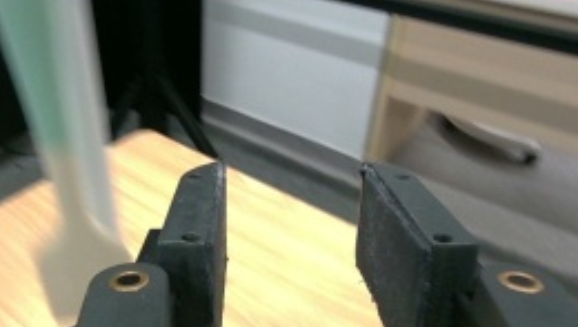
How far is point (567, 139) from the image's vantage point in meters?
1.377

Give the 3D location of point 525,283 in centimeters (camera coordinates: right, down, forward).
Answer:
(3.4, 1.7, 7.2)

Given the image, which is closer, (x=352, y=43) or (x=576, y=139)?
(x=576, y=139)

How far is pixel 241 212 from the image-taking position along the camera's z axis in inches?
23.90

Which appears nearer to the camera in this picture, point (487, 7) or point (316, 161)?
point (487, 7)

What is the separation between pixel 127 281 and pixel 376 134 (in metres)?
1.640

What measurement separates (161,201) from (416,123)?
1639 mm

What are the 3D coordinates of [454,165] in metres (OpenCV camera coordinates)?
(0.633, 0.010, 1.908)

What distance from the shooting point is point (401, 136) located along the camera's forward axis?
76.78 inches

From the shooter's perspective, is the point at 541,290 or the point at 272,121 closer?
the point at 541,290

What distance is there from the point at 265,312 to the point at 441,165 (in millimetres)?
1549

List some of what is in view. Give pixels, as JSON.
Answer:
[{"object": "spatula", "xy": [54, 114]}]

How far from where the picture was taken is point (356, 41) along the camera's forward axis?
1.512 m

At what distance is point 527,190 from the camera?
71.13 inches

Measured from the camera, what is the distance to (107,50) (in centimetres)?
175.2

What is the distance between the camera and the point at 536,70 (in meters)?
1.354

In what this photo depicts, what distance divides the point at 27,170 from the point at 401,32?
1.374m

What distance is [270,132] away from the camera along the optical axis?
1848 mm
